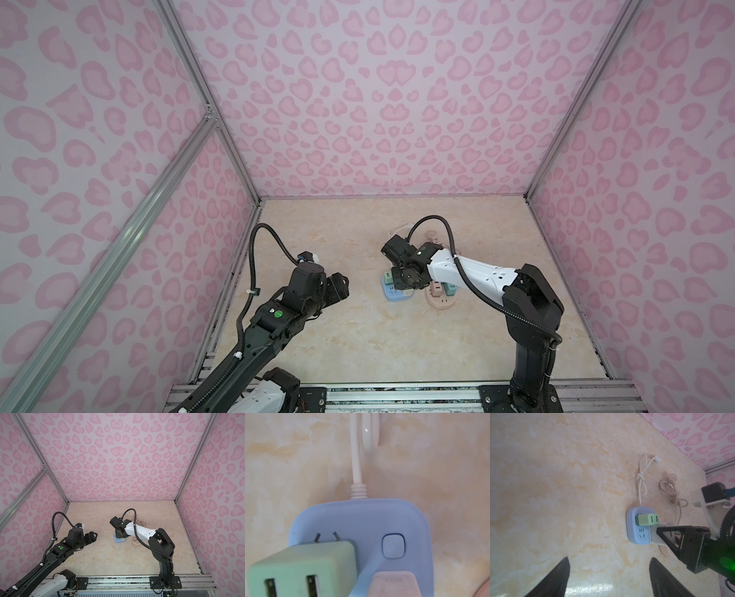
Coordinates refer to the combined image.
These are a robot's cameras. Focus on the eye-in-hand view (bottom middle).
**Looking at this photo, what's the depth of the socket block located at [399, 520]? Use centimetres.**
12.2 centimetres

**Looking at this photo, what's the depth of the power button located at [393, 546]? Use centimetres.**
12.3 centimetres

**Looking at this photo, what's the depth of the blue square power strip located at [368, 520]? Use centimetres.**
12.2 centimetres

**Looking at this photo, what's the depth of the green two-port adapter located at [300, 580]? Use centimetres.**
7.9 centimetres

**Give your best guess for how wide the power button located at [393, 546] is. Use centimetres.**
1.5 centimetres

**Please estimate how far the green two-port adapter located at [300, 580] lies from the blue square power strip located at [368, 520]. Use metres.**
0.055 metres

